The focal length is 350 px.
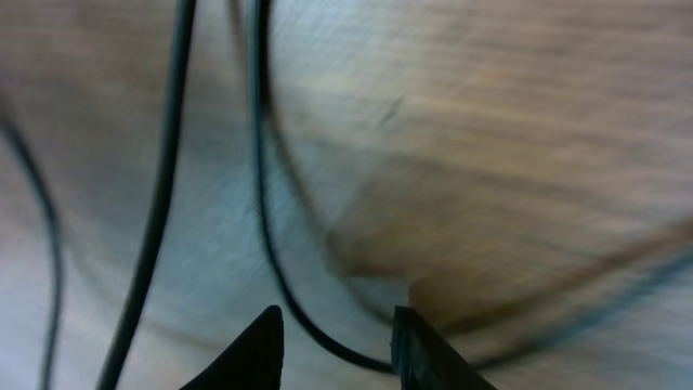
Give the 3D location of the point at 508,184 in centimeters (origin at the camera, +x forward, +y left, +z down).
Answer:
(7.7, -3.6, -0.2)

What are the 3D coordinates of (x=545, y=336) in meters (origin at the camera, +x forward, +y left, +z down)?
(0.086, -0.050, 0.035)

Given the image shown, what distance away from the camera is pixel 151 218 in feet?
0.445

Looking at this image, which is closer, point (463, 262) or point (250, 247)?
point (463, 262)

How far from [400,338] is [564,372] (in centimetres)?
4.2

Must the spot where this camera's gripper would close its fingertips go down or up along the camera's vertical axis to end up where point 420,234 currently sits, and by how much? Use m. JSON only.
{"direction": "up", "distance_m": 0.024}

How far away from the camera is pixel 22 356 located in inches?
10.66

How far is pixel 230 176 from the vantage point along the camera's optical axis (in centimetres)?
11.0

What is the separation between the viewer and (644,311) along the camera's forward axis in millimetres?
75

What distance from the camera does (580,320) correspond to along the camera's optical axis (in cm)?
8.1

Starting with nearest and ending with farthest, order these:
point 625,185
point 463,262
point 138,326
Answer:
point 625,185 → point 463,262 → point 138,326

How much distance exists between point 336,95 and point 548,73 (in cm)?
4.5

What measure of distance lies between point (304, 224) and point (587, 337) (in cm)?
7.7

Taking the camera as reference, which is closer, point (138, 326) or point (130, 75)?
point (130, 75)

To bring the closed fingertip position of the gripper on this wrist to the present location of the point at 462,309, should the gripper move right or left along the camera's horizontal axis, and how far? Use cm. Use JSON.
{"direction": "right", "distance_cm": 3.2}

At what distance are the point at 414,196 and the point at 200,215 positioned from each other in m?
0.077

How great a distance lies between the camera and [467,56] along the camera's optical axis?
71 mm

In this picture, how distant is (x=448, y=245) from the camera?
0.088 meters

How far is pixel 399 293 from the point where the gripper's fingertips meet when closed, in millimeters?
18

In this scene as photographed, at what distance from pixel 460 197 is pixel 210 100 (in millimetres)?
75

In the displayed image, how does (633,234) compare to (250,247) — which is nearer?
(633,234)

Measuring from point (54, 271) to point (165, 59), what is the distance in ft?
0.523

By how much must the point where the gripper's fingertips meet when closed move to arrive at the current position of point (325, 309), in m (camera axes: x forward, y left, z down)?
(0.020, 0.006, 0.003)

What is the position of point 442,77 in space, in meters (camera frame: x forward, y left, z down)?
(0.075, -0.021, -0.025)

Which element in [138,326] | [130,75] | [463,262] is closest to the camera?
[463,262]

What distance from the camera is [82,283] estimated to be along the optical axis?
0.181m

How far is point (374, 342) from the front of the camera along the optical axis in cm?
11.1
